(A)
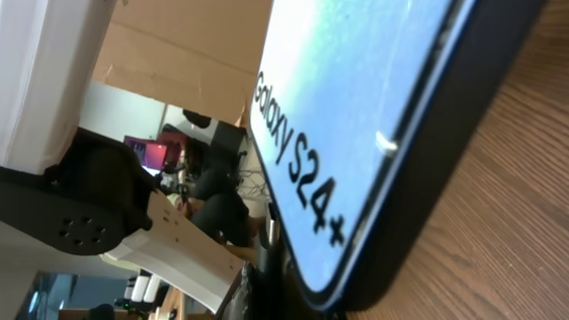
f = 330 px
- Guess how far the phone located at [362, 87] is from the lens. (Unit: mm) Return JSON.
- {"answer_mm": 42}
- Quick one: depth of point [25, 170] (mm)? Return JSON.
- {"answer_mm": 233}
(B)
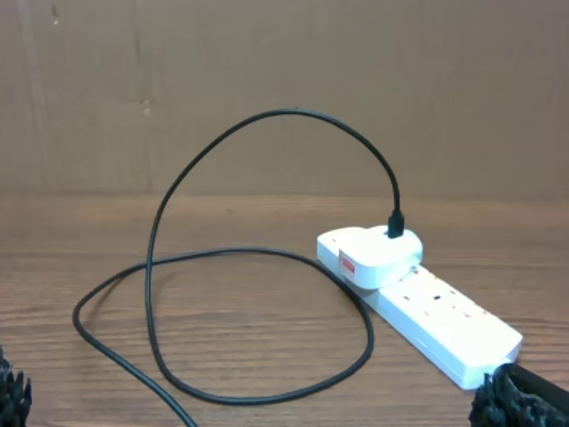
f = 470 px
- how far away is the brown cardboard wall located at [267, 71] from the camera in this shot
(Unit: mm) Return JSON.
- {"answer_mm": 570}
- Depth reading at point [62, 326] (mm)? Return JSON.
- {"answer_mm": 384}
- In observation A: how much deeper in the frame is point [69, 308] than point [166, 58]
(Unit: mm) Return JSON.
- {"answer_mm": 2964}
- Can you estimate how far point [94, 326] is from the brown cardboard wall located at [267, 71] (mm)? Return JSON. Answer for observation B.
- {"answer_mm": 352}
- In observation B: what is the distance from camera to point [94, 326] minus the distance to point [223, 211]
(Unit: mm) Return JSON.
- {"answer_mm": -202}
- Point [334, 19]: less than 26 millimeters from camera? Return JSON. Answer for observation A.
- {"answer": false}
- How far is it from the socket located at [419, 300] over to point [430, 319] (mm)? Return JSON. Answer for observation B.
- {"answer_mm": 23}
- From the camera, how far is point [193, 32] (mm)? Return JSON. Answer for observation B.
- {"answer_mm": 549}
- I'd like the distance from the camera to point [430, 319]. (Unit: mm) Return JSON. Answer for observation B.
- {"answer_mm": 365}
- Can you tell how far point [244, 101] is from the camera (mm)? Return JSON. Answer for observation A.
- {"answer_mm": 899}
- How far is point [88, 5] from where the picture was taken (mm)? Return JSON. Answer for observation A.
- {"answer_mm": 189}
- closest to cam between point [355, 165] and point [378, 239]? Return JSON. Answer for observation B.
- {"answer": "point [378, 239]"}
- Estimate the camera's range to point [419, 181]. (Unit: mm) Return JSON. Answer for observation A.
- {"answer_mm": 36}
